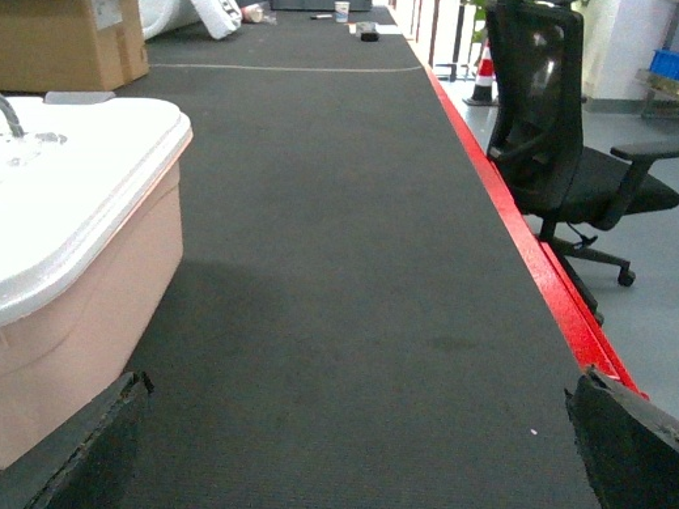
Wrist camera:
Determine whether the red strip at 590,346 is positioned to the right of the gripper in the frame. Yes
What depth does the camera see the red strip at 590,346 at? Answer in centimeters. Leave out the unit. 44.9
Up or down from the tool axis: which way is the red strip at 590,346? down
